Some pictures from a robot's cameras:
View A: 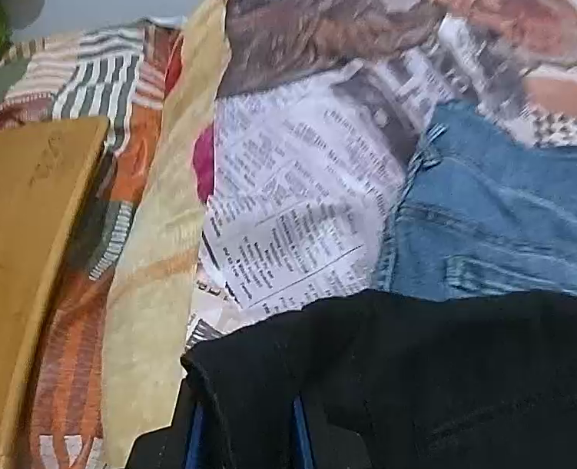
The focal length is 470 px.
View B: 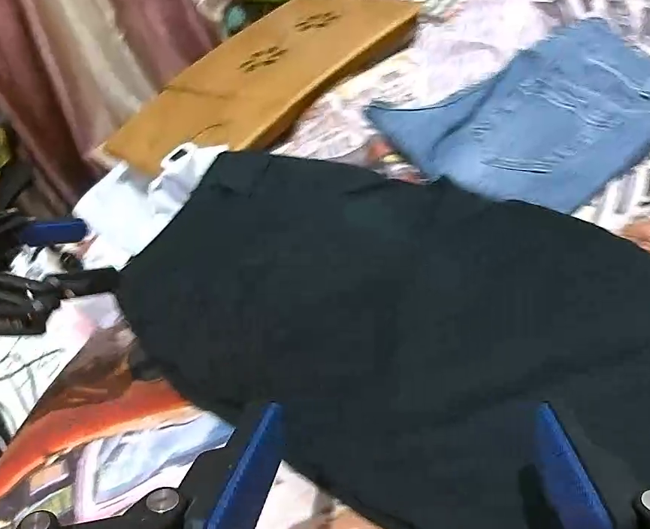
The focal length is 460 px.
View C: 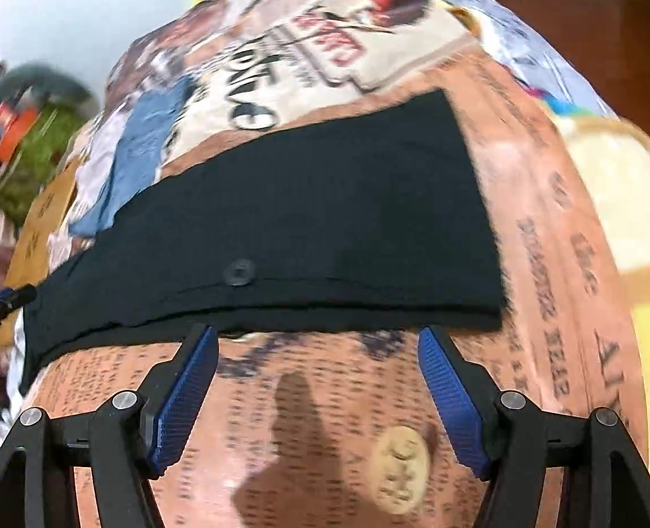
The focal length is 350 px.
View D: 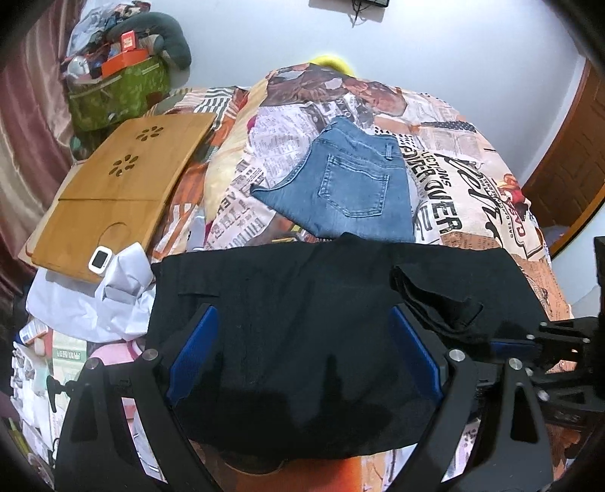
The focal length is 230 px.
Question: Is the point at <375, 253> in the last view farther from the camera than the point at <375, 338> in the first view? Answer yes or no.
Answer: Yes

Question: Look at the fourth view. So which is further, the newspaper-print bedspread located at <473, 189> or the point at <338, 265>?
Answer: newspaper-print bedspread located at <473, 189>

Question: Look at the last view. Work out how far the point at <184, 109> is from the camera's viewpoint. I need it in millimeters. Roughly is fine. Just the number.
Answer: 590

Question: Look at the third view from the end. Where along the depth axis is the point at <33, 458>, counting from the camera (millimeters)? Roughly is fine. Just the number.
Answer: 215

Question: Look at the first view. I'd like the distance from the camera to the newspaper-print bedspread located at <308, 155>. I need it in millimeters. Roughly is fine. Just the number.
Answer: 343

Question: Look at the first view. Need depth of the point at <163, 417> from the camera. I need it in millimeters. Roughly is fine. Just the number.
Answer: 226

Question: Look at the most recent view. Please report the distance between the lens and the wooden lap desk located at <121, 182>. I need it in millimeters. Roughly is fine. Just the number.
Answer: 350

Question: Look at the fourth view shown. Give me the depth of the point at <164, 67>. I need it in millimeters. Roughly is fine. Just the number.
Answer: 920

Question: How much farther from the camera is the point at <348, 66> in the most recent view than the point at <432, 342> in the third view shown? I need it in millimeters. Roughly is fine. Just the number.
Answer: 968

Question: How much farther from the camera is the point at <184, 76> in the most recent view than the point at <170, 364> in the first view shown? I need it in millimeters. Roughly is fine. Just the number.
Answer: 803

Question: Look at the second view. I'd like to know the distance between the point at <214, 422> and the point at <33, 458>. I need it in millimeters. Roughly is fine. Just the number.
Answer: 120

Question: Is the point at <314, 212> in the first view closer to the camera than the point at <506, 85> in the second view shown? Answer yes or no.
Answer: Yes

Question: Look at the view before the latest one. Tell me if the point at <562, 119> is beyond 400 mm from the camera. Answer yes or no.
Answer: No

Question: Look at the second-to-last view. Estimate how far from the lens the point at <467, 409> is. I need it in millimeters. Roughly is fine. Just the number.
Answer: 75

